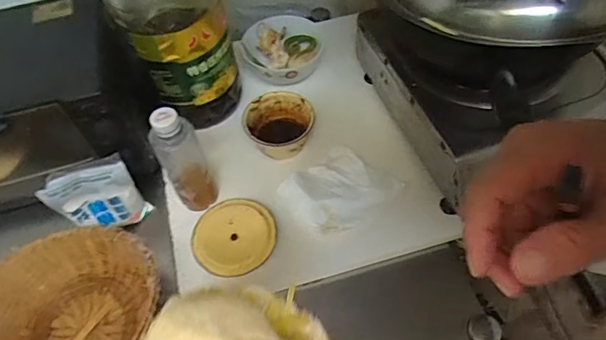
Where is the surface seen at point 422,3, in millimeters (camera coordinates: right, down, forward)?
(135, -188, 529)

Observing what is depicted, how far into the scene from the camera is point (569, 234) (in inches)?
7.96

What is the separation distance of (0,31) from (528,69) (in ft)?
2.213

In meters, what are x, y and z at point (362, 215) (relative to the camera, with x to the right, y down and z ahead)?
(0.085, 0.065, 0.666)

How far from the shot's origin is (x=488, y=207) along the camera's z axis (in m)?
0.218

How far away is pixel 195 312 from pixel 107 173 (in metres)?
0.397

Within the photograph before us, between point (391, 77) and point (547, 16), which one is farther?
point (391, 77)

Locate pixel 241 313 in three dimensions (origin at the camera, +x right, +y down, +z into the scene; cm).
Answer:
(-3.4, 8.0, 26.1)

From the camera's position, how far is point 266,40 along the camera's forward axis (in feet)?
2.676

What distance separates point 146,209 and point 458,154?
455 millimetres

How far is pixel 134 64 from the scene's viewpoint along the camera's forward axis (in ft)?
2.226

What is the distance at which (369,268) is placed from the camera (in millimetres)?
649

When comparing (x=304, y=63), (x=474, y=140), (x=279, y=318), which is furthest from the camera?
(x=304, y=63)

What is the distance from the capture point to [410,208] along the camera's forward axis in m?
0.675

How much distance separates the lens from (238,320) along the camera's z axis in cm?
25.6

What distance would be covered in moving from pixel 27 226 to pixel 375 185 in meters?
0.537

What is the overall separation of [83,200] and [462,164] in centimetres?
50.1

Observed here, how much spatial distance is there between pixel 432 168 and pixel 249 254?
0.280 metres

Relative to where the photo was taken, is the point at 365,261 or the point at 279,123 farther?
the point at 279,123

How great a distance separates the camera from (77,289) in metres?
0.642

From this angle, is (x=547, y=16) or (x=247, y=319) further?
(x=547, y=16)

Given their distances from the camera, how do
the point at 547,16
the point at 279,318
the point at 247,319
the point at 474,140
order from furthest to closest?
the point at 474,140 > the point at 547,16 > the point at 279,318 > the point at 247,319

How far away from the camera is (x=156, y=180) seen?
75.2cm
